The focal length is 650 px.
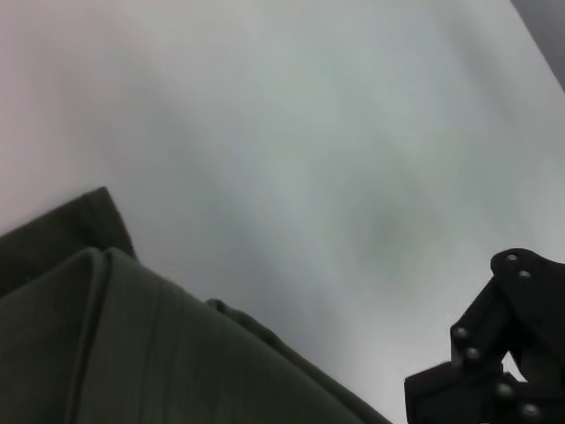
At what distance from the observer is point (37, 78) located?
0.27 metres

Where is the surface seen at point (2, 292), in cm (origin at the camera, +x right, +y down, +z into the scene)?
(-10.0, 2.9, 23.7)

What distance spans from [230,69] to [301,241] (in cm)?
9.6

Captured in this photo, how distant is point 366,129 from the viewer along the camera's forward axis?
384 millimetres

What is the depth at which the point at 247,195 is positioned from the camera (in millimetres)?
316

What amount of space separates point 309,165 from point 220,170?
0.189 ft

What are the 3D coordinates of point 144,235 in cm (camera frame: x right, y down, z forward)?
(-5.8, 1.0, 27.7)

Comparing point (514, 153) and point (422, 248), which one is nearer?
point (422, 248)

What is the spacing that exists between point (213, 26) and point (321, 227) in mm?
119

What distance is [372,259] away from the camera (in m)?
0.35

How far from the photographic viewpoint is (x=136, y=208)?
0.916 ft

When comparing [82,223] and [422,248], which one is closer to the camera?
[82,223]

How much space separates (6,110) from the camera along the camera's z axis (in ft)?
0.85

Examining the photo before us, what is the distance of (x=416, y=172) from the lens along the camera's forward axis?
400 mm

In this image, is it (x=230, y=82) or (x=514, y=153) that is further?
(x=514, y=153)

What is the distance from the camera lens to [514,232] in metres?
0.44

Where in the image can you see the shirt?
[123,365]

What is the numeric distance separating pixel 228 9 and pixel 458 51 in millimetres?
202
